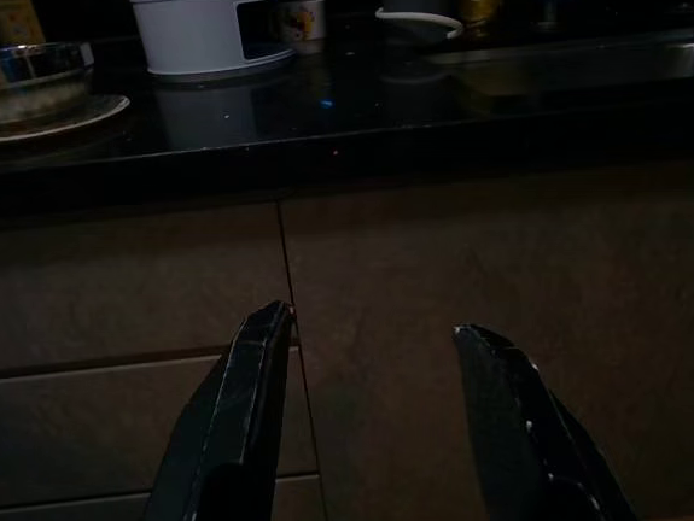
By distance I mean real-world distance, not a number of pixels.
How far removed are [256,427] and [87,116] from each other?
1.792ft

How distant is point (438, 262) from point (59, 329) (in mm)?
407

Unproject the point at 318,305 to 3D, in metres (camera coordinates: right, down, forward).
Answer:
(-0.031, 0.047, 0.523)

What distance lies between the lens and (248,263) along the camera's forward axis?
1.607ft

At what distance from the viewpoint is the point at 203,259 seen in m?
0.48

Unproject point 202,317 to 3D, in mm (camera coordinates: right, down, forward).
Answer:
(-155, 61, 522)

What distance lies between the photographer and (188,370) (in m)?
0.56

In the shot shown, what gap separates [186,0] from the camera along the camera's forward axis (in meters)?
0.64

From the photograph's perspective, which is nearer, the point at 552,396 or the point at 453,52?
the point at 552,396

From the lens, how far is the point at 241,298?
512mm

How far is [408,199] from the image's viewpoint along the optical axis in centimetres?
46.5

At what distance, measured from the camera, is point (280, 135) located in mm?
421

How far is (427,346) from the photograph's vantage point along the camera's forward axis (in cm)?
56.4

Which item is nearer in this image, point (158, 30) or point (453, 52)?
point (158, 30)

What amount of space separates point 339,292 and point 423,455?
0.30m

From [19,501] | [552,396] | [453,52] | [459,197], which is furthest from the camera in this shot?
[453,52]

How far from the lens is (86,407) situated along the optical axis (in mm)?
576

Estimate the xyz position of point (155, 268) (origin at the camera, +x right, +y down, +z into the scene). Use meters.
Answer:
(-0.191, 0.007, 0.484)

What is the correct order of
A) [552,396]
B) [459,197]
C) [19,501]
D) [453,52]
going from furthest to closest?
[453,52]
[19,501]
[459,197]
[552,396]

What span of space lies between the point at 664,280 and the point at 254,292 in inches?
17.71

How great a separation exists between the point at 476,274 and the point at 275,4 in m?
0.58

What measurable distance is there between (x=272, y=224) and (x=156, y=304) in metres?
0.15
